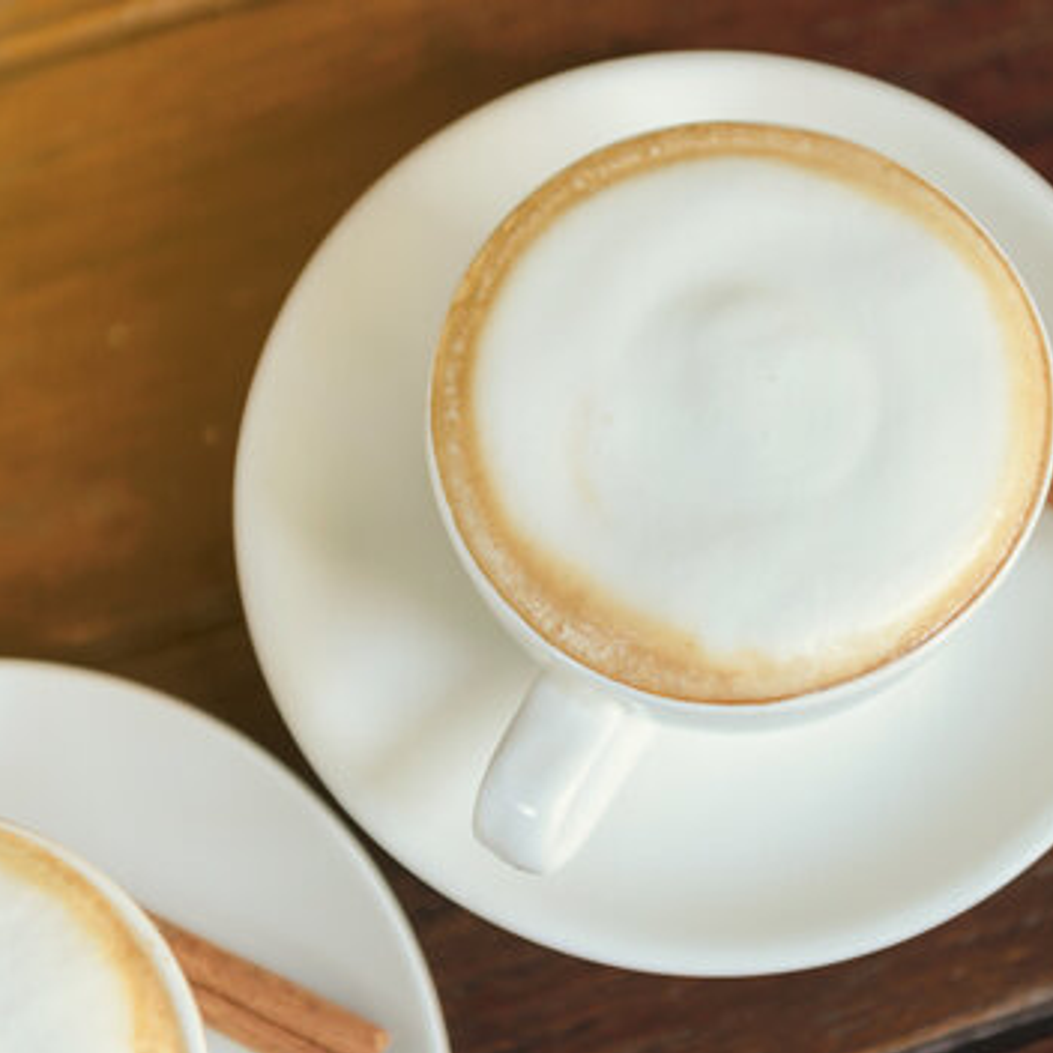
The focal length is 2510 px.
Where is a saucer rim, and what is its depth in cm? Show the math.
Pixel: (800, 940)
Endpoints: (710, 976), (827, 70)
Size in the image = sqrt((827 - 710)^2 + (976 - 70)^2) = 914 px
Physical size ≈ 14.5 cm
Distance from the camera = focal length * physical size / size in the image = 2510 * 14.5 / 914 = 39.8 cm
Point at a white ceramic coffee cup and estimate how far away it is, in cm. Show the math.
Pixel: (614, 713)
Endpoints: (477, 833), (1021, 288)
Size in the image = sqrt((1021 - 477)^2 + (833 - 288)^2) = 770 px
Physical size ≈ 11.4 cm
Distance from the camera = focal length * physical size / size in the image = 2510 * 11.4 / 770 = 37.2 cm
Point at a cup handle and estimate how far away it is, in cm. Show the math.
Pixel: (557, 773)
Endpoints: (504, 860), (602, 692)
Size in the image = sqrt((602 - 504)^2 + (860 - 692)^2) = 194 px
Physical size ≈ 2.9 cm
Distance from the camera = focal length * physical size / size in the image = 2510 * 2.9 / 194 = 37.5 cm
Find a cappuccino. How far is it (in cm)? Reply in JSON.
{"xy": [737, 411], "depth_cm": 36.2}
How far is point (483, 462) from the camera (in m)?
0.373
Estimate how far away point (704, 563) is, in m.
0.362
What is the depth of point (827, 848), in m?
0.403
